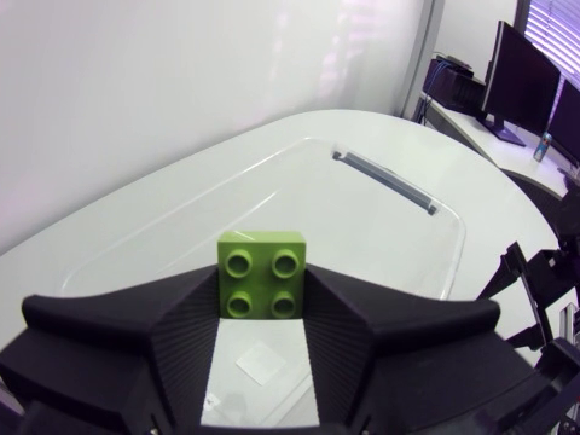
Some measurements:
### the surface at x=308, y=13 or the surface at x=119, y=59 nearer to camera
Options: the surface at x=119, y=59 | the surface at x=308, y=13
the surface at x=119, y=59

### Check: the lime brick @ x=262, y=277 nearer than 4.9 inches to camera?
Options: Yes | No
Yes

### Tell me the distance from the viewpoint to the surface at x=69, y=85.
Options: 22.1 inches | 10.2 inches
10.2 inches

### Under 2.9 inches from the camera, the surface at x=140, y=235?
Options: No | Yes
No

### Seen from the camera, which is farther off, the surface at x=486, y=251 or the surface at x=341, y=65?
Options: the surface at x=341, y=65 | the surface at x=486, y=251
the surface at x=341, y=65

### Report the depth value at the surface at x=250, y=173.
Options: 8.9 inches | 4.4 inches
8.9 inches

